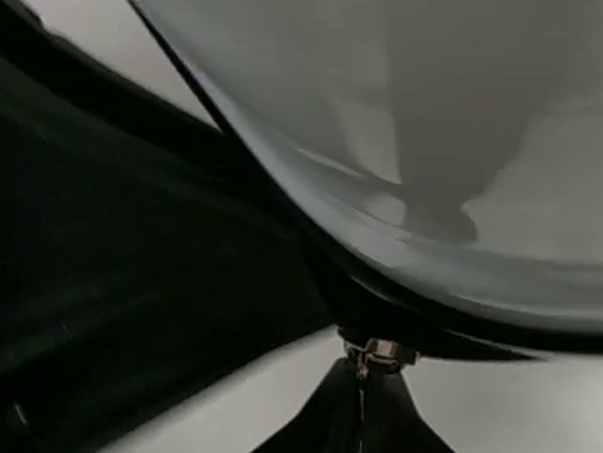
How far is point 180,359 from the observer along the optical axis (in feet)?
0.41

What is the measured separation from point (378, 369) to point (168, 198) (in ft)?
0.17

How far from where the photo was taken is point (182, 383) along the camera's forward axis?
126mm

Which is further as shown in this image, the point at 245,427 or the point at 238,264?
the point at 245,427

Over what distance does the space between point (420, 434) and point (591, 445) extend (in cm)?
13.3

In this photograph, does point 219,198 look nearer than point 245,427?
Yes

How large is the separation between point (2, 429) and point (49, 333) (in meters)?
0.02

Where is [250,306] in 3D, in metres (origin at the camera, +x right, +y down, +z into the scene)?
(-0.009, 0.015, 0.129)

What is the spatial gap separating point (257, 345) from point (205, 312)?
0.49 inches

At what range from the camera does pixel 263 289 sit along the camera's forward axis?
12.8 centimetres

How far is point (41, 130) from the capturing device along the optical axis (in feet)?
0.35

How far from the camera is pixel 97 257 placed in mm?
117

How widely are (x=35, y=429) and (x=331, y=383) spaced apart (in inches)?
1.97

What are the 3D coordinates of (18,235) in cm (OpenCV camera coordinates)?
(-4.3, 0.2, 11.1)

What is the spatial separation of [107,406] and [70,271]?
0.02 metres

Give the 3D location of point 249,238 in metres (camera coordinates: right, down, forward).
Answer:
(-0.009, 0.002, 0.124)

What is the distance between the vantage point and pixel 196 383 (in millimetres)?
127

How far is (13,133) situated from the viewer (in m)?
0.11

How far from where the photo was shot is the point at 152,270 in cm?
12.0

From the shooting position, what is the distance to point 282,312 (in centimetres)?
13.1
